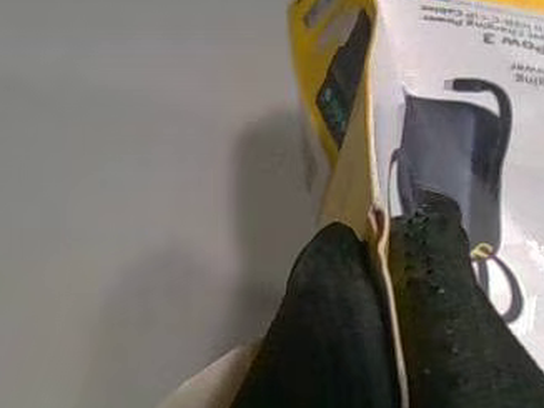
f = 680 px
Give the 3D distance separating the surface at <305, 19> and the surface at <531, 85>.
About 6.6 cm, straight-line.
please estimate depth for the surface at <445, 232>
The camera is 9.0 cm from the surface at <445, 232>.
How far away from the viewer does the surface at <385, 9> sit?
Maybe 16.3 cm.
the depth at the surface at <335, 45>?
16.6 cm, roughly.
